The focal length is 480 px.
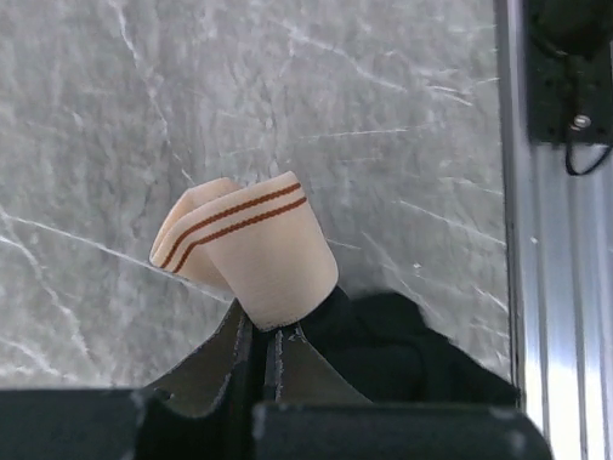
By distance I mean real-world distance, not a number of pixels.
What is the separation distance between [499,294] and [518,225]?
0.193ft

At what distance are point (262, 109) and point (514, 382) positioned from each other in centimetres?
30.1

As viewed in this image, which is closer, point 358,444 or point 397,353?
point 358,444

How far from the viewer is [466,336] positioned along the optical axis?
0.381 metres

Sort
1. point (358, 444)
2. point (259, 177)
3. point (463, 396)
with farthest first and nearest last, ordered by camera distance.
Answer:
point (259, 177)
point (463, 396)
point (358, 444)

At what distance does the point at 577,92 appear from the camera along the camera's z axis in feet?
1.302

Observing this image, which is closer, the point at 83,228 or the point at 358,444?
the point at 358,444

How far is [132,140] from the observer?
1.294ft

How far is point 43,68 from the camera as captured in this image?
0.401 meters

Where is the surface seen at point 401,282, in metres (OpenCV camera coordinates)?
(0.076, 0.042, 0.385)

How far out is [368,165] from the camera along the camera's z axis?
15.62 inches

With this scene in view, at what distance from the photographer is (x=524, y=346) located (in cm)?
38.1

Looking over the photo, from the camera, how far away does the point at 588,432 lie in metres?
0.373

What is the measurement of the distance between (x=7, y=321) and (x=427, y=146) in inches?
14.70

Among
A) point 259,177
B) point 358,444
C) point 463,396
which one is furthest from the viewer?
point 259,177

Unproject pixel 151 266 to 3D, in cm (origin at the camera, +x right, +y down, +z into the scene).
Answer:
(-12.7, 3.0, 38.1)

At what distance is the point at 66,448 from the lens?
3.0 cm

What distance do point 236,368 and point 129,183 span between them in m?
0.336

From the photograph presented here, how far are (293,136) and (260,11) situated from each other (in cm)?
11.4

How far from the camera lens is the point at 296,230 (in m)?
0.117

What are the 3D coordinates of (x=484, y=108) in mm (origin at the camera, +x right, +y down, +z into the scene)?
(149, -101, 406)

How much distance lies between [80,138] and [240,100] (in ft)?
0.455

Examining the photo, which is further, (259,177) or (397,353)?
(259,177)
